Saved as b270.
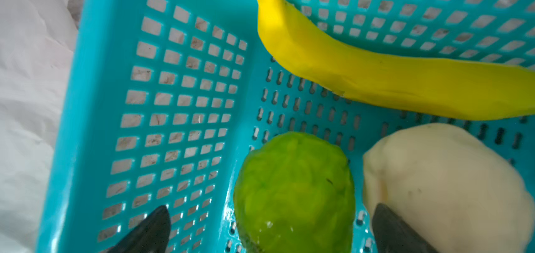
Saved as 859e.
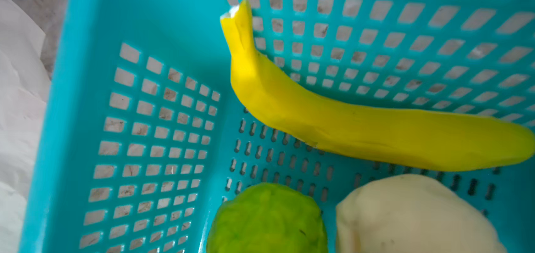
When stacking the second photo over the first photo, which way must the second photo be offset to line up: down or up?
up
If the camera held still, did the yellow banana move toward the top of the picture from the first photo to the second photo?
no
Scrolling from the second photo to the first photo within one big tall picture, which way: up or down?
down
